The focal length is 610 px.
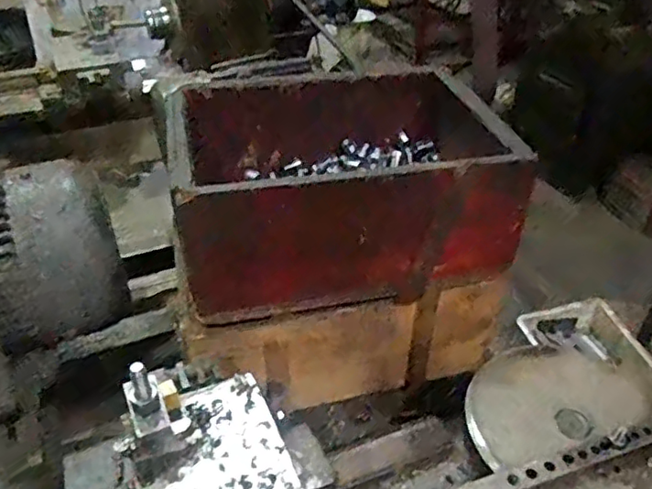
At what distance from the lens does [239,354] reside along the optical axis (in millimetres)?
650

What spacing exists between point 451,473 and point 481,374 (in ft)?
0.324

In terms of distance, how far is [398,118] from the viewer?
0.782 m

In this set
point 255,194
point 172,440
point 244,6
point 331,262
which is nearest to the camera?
point 172,440

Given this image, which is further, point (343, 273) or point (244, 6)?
point (244, 6)

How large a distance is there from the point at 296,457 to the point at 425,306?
22.8cm

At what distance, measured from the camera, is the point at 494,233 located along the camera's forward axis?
644 millimetres

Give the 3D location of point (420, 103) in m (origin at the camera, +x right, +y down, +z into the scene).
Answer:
(0.119, -0.176, 0.766)

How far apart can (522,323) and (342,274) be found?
0.990 ft

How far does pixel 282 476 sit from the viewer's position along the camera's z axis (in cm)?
45.7

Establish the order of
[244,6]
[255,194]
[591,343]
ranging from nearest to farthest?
[255,194], [591,343], [244,6]

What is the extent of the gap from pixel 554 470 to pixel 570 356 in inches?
5.95

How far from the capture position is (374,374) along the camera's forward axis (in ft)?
2.405

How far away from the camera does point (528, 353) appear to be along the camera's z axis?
634 millimetres

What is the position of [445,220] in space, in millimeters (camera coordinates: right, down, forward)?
(121, -25, 619)

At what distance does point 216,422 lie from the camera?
1.617 feet

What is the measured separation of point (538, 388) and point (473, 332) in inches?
5.60

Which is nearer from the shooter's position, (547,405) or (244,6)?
(547,405)

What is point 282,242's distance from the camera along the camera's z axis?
1.925 ft

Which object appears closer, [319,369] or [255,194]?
[255,194]

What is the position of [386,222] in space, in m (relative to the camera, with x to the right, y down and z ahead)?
(0.060, -0.022, 0.600)

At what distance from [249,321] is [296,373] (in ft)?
0.312

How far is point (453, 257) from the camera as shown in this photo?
2.120 ft
